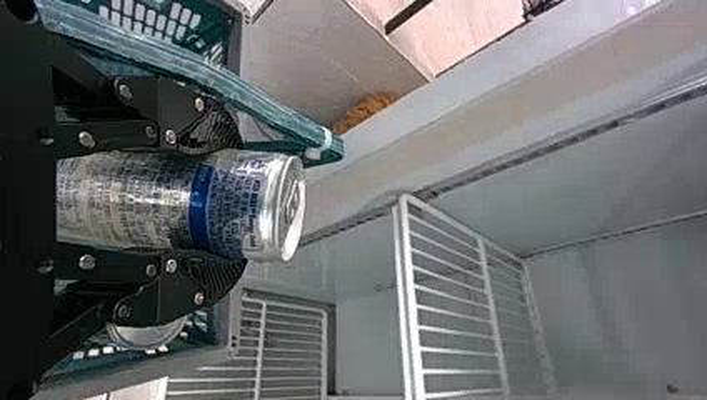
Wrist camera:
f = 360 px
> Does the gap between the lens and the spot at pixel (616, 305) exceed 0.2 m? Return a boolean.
true
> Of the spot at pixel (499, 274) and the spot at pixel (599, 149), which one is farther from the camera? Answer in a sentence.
Of the spot at pixel (599, 149) and the spot at pixel (499, 274), the one farther from the camera is the spot at pixel (499, 274).
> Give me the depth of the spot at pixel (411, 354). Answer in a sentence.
From where the picture was taken, the spot at pixel (411, 354) is about 0.278 m away.
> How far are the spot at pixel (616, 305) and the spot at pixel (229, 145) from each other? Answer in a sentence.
The spot at pixel (616, 305) and the spot at pixel (229, 145) sit about 0.536 m from each other.
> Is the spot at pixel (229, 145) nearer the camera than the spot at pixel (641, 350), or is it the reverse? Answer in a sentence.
Of the spot at pixel (641, 350) and the spot at pixel (229, 145), the one nearer the lens is the spot at pixel (229, 145).
